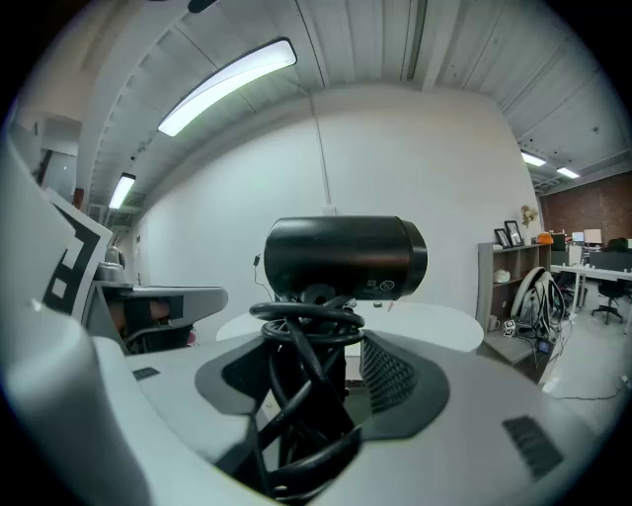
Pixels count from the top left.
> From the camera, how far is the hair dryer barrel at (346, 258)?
It's roughly 10.2cm from the lens.
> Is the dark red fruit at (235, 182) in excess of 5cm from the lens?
The camera can't see the dark red fruit from here.
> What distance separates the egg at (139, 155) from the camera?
I can't tell, because I don't see any egg.
